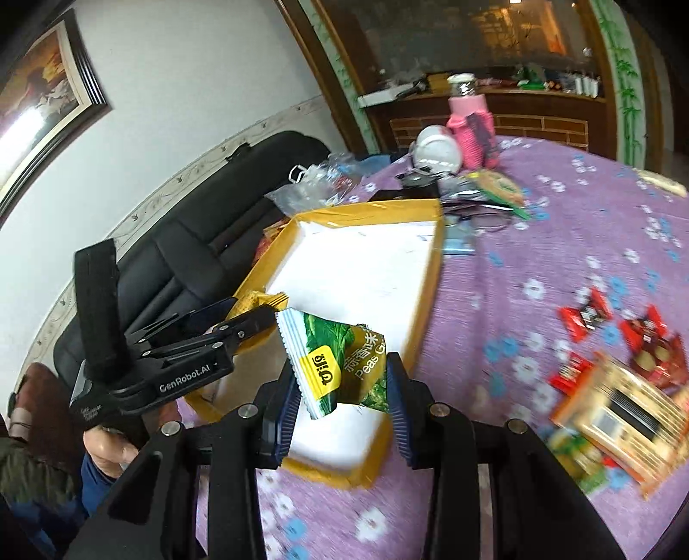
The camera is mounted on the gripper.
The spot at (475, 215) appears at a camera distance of 0.320m.
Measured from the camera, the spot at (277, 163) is 1.179m away.
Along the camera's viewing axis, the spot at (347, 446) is 0.187m out.
